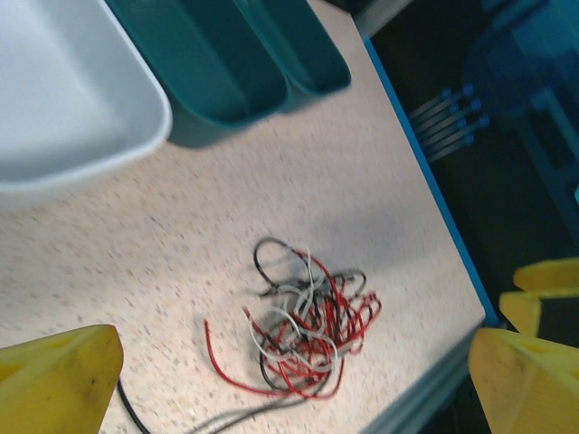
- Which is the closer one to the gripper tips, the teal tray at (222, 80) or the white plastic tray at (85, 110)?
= white plastic tray
